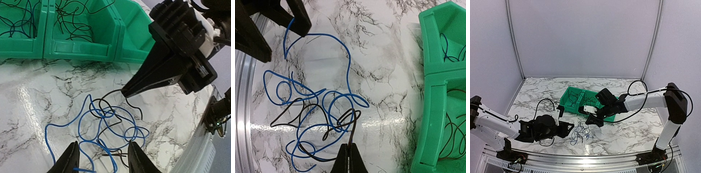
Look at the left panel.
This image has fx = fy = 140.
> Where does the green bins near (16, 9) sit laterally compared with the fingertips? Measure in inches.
7.6 inches left
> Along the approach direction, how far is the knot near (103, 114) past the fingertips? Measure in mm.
109 millimetres
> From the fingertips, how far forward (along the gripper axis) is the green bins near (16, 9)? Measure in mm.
225 millimetres
